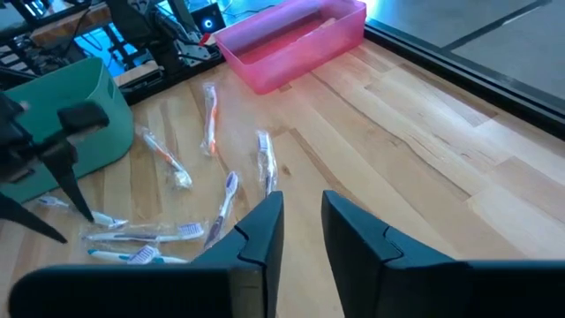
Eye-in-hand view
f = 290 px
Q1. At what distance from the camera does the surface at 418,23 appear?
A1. ~220.1 centimeters

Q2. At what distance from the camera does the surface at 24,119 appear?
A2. ~53.5 centimeters

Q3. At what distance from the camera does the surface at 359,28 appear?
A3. ~52.3 centimeters

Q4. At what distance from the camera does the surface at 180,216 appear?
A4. ~37.4 centimeters

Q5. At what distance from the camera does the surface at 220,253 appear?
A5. ~6.2 centimeters

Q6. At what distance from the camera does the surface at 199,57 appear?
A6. ~63.0 centimeters

